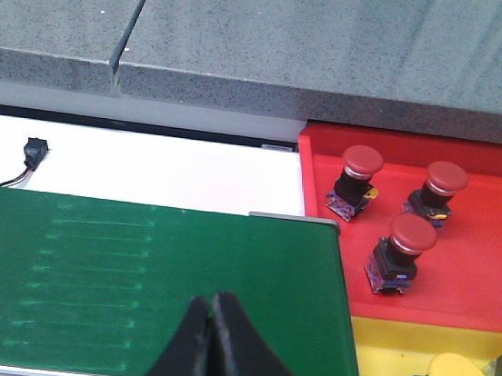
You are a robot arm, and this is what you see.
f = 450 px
> To get the tool pointing straight at the yellow tray @ (396,350), which way do I go and by how much?
15.4 cm to the right, then 17.6 cm down
> Measure the sideways offset of the domed red button @ (363,159) from the jaws.
14.2 cm to the right
> What is the remaining forward travel for the fingers to reach the domed red button @ (363,159)?
32.0 cm
